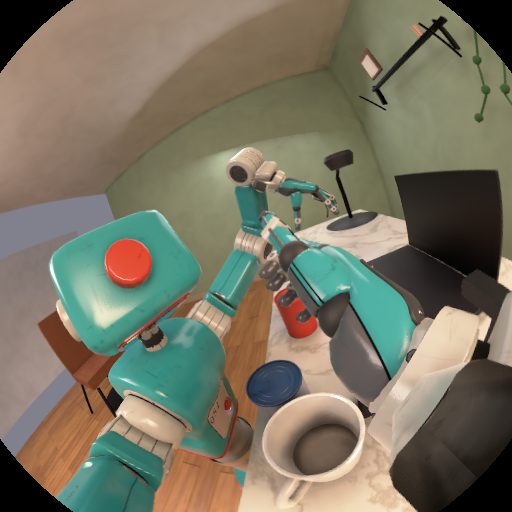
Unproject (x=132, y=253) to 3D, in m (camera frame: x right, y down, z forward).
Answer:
(-0.104, -0.002, 0.137)

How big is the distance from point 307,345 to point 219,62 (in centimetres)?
243.9

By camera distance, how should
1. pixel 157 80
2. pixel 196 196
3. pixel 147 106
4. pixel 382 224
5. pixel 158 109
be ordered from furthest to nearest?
pixel 196 196 > pixel 158 109 > pixel 147 106 > pixel 157 80 > pixel 382 224

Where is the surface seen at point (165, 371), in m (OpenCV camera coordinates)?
(-0.110, 0.141, 0.183)

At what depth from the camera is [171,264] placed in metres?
0.168

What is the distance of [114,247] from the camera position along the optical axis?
12.8 centimetres

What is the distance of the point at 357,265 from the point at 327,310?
0.022 m

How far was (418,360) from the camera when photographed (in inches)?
0.96

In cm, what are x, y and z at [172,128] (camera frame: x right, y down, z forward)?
(-125.7, -192.0, 221.1)

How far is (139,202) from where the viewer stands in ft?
8.996

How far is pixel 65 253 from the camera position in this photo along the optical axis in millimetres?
105

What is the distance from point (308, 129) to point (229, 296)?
2577 mm

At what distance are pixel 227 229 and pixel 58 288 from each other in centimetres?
263.1

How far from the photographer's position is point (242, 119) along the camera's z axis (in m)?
2.154

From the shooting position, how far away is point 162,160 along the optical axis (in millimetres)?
2472

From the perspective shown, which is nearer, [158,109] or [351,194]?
[158,109]

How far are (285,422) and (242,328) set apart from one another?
5.779ft

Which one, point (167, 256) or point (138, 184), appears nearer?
point (167, 256)

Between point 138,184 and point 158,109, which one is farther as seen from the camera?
point 138,184

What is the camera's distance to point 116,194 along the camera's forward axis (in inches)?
108.53

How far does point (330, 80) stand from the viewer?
1.753 m

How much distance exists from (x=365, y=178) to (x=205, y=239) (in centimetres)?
249.5

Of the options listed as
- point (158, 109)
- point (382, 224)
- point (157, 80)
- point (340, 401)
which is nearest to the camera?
point (340, 401)
